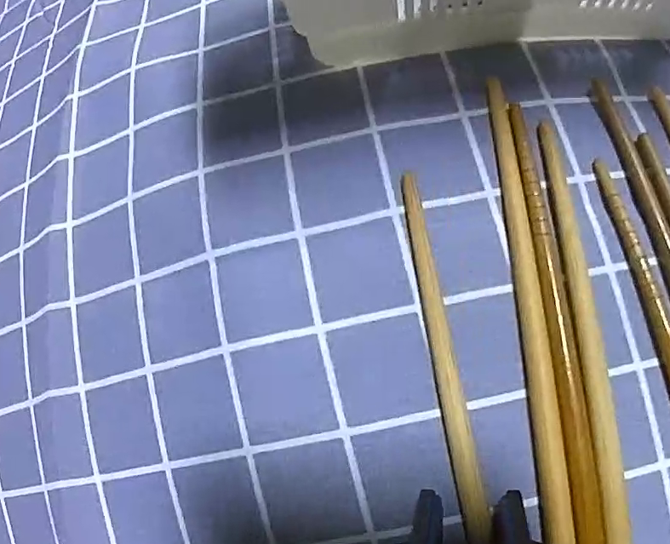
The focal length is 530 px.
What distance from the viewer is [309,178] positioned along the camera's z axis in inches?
5.90

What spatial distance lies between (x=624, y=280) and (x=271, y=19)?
146 millimetres

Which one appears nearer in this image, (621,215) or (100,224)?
(621,215)

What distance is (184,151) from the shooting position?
16.2cm

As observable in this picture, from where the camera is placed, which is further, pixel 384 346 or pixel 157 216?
pixel 157 216

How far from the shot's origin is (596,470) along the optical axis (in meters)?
0.110

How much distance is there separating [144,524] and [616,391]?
0.448 feet

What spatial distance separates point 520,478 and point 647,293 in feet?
0.196

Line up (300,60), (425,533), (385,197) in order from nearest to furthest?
(425,533) < (385,197) < (300,60)

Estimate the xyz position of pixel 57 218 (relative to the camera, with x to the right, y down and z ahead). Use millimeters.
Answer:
(-99, -23, 168)

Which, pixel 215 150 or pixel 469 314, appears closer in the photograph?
pixel 469 314

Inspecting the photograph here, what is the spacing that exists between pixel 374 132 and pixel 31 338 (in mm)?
129

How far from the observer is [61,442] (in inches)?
5.69

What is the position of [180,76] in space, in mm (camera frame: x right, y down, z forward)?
(-58, -71, 173)

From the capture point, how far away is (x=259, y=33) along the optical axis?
172 mm

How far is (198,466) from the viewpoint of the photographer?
133 mm

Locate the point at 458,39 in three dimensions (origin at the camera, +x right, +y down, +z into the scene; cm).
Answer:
(3.3, -7.4, 15.0)

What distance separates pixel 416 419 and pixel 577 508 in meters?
0.047

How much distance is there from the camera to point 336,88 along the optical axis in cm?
15.8

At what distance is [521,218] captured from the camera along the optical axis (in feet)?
0.433

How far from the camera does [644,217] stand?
0.128m

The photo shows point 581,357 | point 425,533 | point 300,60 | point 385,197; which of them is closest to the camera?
point 425,533

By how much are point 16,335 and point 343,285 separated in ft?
0.388
